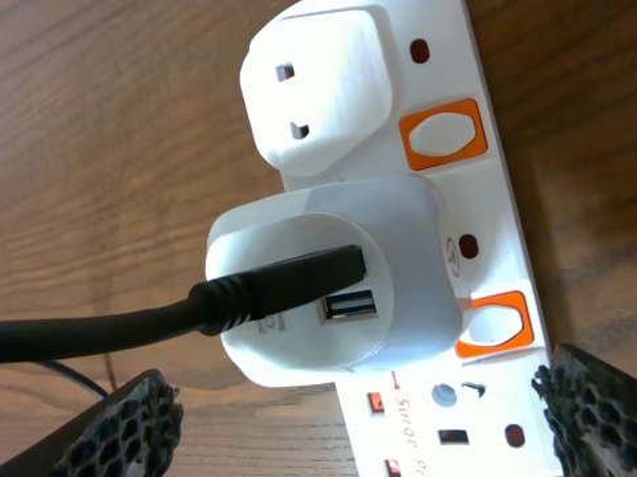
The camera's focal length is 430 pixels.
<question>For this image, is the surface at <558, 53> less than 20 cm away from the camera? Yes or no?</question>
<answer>yes</answer>
